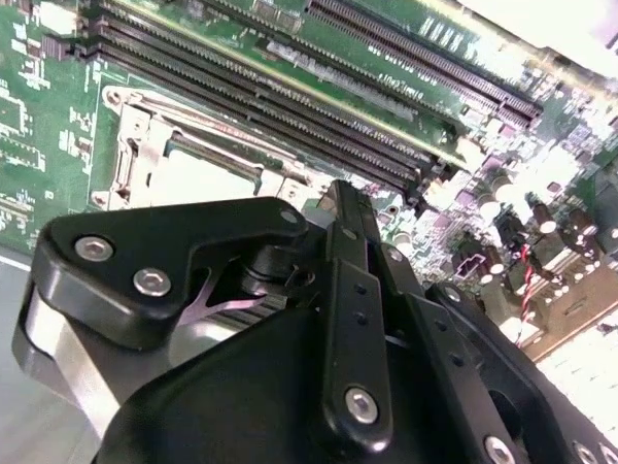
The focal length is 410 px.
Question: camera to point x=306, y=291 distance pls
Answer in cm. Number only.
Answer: 10.2

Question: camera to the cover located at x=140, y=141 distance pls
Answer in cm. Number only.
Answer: 17.0

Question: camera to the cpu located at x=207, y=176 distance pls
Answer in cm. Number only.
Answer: 17.6

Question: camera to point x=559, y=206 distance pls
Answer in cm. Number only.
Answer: 17.2

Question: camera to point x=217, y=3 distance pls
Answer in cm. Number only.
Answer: 13.9

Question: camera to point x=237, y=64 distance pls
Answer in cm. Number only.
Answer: 14.8

